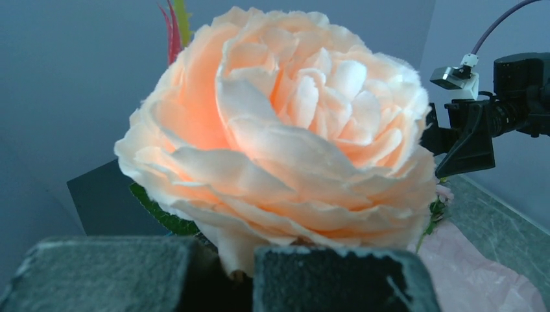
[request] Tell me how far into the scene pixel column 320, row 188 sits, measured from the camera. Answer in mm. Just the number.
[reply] 71
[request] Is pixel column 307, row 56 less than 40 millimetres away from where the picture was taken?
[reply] No.
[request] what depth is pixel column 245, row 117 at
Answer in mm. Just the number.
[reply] 70
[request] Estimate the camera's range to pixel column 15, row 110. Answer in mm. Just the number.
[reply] 572
